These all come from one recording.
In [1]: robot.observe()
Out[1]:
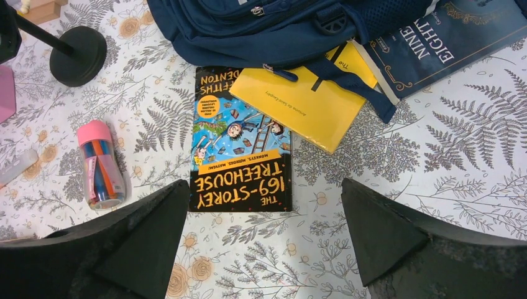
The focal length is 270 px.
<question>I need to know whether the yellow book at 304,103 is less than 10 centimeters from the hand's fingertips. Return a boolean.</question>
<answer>false</answer>
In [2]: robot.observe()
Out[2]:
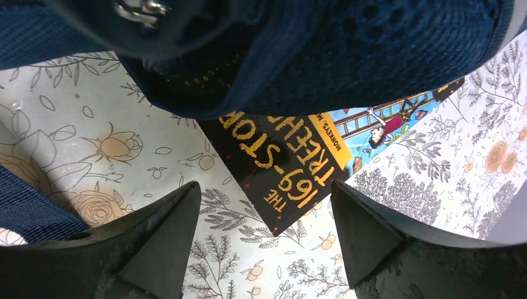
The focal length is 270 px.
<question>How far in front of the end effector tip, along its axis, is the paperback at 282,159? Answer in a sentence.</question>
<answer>The forward offset of the paperback at 282,159 from the gripper's fingertips along the gripper's pointing direction is 1.8 centimeters.</answer>
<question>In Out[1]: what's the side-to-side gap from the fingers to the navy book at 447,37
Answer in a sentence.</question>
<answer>Laterally, the navy book at 447,37 lies away from the gripper tips by 20.1 centimeters right.</answer>
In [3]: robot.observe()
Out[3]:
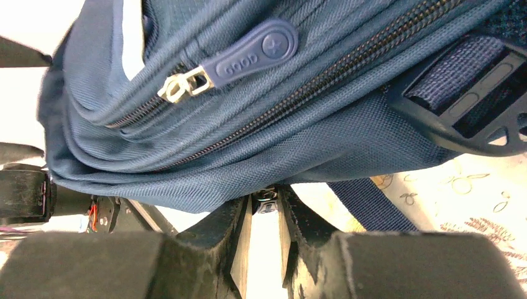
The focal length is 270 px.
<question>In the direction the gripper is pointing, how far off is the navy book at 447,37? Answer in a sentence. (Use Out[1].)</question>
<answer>Ignoring sideways offset, the navy book at 447,37 is ahead of the fingertips along the approach axis by 20.4 centimeters.</answer>
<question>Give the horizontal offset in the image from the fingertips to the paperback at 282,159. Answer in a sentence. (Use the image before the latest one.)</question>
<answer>I need to move sideways to line up with the paperback at 282,159, and the move is 1.1 centimeters right.</answer>
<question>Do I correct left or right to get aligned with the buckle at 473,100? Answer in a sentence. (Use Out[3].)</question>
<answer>Measured against the claw, the buckle at 473,100 lies right.</answer>
